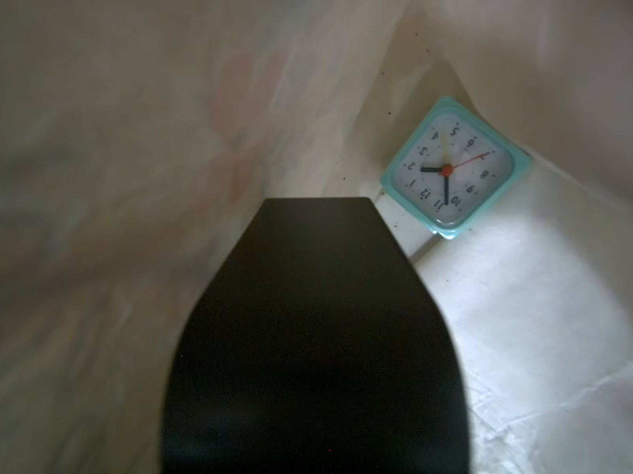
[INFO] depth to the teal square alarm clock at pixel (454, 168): 19.6 cm
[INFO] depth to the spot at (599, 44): 14.9 cm
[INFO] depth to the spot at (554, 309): 16.3 cm
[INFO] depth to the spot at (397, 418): 3.4 cm
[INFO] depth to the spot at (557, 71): 16.1 cm
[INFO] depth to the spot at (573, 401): 15.8 cm
